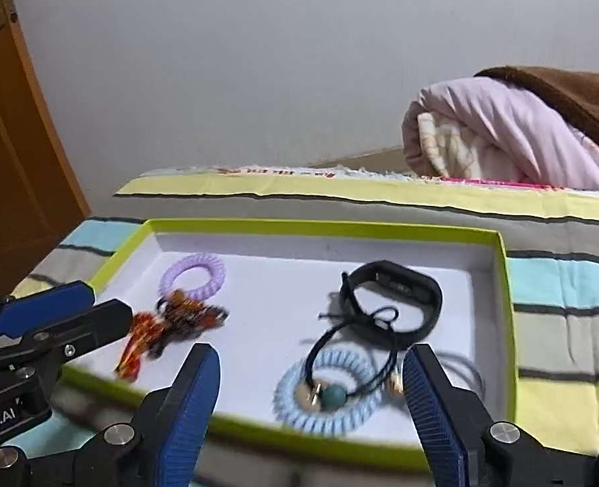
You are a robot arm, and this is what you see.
Seen from the camera, which is farther off, point (428, 123) or point (141, 303)?
Answer:
Point (428, 123)
Between point (591, 332) and point (428, 123), how far is it? Roughly is fine. Spell it out.
Answer:
Nineteen inches
Is the camera closer to point (21, 10) than to point (397, 383)? Return a boolean.
Answer:
False
Work out how far point (591, 332) is from the camera's viewpoint. Roughly is fine. Spell it out.
Answer:
Eight inches
How far does the camera sit from point (18, 223)? Roughly is fine. Spell it out.
Answer:
Forty inches
Distance of point (270, 337) from the lens? Roughly is fine. Spell it out.
Answer:
Ten inches
